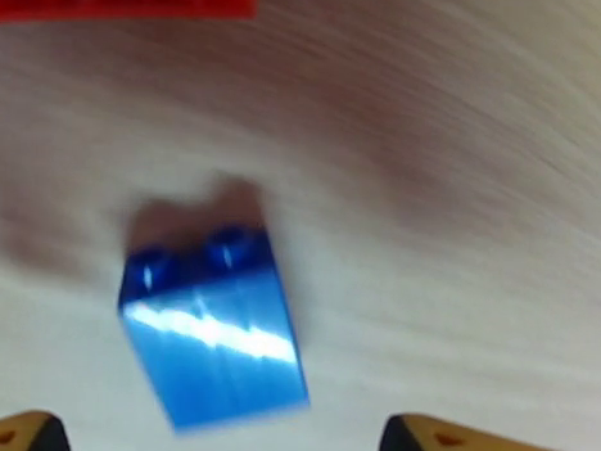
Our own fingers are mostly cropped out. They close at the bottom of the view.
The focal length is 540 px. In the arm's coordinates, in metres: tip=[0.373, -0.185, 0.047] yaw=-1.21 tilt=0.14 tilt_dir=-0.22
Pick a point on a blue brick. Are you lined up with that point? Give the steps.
Blue brick: at (207, 319)
Going straight down, the gripper lands at: (224, 381)
Offset right in the image ≈ -0.003 m
Offset up in the image ≈ 0.016 m
Image right, in the arm's axes = (cos(yaw), sin(yaw)) = (cos(-1.21), sin(-1.21)) = (0.353, -0.936)
Image up, in the arm's axes = (-sin(yaw), cos(yaw)) = (0.936, 0.353)
Move = offset right · image right + offset up · image up = -0.003 · (0.353, -0.936) + 0.016 · (0.936, 0.353) = (0.014, 0.008) m
New position = tip + move = (0.373, -0.185) + (0.014, 0.008) = (0.387, -0.177) m
Distance to move = √(0.014² + 0.008²) = 0.016 m
Lined up (within 0.02 m)? 0.016 < 0.02, so yes
